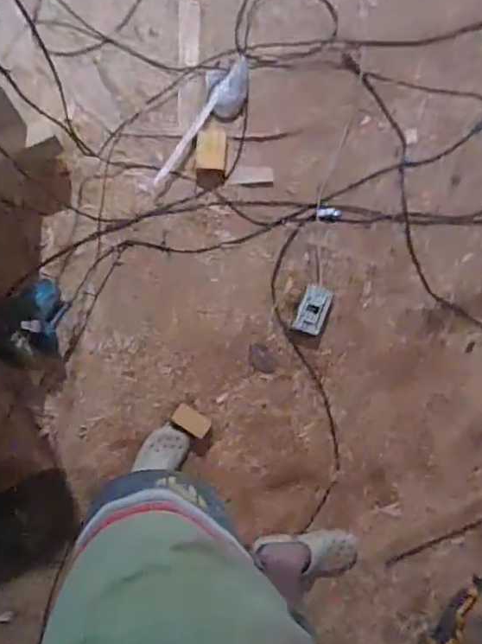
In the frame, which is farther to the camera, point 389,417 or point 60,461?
point 389,417

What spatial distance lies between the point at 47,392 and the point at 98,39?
2.987ft

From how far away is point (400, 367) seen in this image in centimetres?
141.0

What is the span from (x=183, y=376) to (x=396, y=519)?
678mm

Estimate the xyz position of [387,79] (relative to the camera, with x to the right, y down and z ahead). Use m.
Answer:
(0.348, -0.582, 1.431)

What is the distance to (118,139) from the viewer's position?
1361 mm

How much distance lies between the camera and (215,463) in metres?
1.309

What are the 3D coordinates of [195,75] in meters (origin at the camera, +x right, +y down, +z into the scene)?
(-0.127, -0.608, 1.399)

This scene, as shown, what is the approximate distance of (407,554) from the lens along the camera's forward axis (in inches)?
53.09

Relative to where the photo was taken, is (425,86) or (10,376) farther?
(425,86)

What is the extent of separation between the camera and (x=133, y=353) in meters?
1.338

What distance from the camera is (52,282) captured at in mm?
1323

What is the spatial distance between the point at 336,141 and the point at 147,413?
0.839 m

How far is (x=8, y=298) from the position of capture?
1.292m

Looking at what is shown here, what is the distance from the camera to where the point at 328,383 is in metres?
1.374

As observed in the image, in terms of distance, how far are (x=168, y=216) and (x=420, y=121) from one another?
0.675 metres

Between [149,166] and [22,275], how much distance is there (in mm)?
433

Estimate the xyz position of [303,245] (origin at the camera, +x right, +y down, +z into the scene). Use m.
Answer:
(0.152, -0.183, 1.395)

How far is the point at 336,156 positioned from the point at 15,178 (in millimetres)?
794

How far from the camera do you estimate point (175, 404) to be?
1322 mm

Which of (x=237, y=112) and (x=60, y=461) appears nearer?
(x=60, y=461)
